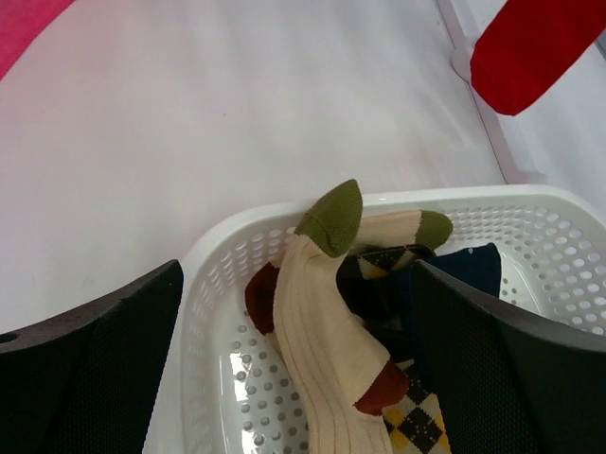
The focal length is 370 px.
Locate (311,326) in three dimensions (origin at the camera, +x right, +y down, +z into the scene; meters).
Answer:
(0.005, 0.061, 0.232)

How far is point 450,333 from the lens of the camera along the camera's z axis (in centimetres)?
11.3

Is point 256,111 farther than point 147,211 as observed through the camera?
Yes

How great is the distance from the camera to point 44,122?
0.29 meters

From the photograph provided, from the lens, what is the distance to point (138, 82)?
328mm

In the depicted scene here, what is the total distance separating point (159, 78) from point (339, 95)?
176 mm

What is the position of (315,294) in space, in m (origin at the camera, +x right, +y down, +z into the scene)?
(0.008, 0.042, 0.241)

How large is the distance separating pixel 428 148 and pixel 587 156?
0.23m

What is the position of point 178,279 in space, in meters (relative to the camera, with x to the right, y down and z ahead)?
(-0.049, 0.020, 0.145)

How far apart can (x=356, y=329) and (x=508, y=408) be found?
0.574 ft

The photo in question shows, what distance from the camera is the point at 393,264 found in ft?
0.89

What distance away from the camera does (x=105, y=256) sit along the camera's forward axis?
0.873 ft

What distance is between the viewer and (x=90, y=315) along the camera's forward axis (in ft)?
0.30

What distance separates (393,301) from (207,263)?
0.13 meters

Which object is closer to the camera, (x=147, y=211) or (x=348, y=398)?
(x=348, y=398)

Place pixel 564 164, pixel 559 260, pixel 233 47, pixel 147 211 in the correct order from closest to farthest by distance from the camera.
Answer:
pixel 147 211 < pixel 559 260 < pixel 233 47 < pixel 564 164

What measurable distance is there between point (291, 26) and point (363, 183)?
20.1cm

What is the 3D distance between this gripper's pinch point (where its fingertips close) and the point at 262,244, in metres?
0.10

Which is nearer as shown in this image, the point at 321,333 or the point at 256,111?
the point at 321,333

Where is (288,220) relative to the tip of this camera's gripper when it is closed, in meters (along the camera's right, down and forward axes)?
(-0.006, -0.023, 0.078)

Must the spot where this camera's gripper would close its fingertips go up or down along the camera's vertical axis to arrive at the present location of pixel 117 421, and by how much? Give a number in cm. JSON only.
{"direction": "down", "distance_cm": 3.3}

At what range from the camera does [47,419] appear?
0.233 feet

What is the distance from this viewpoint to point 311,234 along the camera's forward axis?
21.4cm

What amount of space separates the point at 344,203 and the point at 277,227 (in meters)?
0.05

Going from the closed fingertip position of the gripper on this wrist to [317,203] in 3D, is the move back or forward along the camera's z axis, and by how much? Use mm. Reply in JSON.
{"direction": "forward", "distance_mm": 57}

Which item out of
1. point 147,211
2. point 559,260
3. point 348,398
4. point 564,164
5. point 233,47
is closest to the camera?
point 348,398

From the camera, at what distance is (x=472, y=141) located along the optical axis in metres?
0.41
